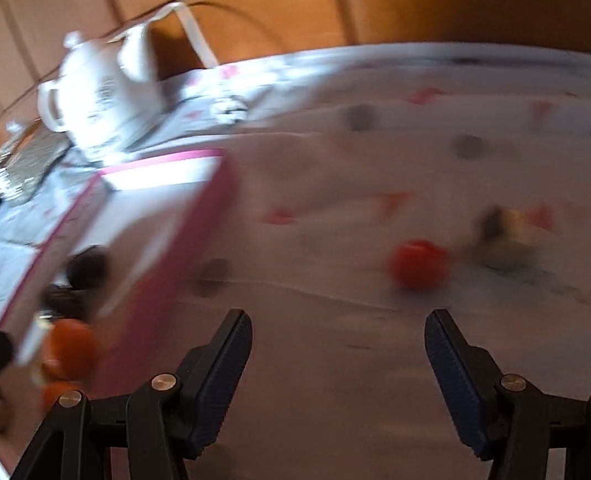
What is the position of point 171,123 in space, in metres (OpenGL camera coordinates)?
(-0.176, 0.157, -0.434)

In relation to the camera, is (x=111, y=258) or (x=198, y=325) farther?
(x=111, y=258)

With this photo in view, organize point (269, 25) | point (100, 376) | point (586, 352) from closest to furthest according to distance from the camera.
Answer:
point (586, 352) → point (100, 376) → point (269, 25)

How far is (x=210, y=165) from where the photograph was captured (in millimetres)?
280

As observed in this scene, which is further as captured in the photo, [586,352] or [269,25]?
[269,25]

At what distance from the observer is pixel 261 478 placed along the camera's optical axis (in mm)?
129

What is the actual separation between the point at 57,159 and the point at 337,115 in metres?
0.59

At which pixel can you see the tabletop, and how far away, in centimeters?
(511, 124), 23.1 centimeters

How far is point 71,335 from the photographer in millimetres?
174

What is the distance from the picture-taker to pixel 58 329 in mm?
175

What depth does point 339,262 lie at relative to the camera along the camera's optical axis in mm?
202

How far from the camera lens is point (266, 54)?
0.43 meters

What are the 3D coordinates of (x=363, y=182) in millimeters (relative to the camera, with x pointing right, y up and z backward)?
(49, 42, -244)

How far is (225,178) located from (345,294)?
13.8 centimetres

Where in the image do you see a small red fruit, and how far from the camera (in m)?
(418, 264), 0.164 m

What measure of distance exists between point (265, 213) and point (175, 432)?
7.62 inches

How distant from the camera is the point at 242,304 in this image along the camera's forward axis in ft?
0.65

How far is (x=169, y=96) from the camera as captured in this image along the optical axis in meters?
0.48

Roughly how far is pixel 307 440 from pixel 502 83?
0.36 meters
